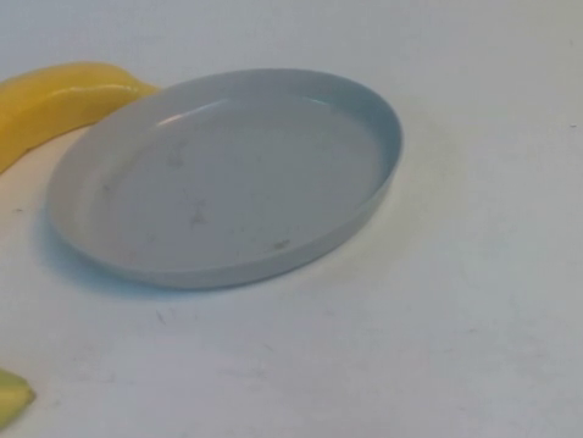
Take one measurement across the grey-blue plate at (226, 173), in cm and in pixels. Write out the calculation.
True size ≈ 19.2 cm
Edge pixels: (48, 219), (402, 141)
Size in the image = sqrt((402 - 48)^2 + (219 - 141)^2) = 362 px
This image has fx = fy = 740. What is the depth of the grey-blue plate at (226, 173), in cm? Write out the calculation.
Depth = focal length * true size / size in the image = 740 * 19.2 / 362 = 39.2 cm
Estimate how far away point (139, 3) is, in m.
0.656
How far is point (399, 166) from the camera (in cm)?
42.3
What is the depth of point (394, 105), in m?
0.479
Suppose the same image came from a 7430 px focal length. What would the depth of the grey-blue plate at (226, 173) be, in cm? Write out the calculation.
Depth = focal length * true size / size in the image = 7430 * 19.2 / 362 = 394.1 cm
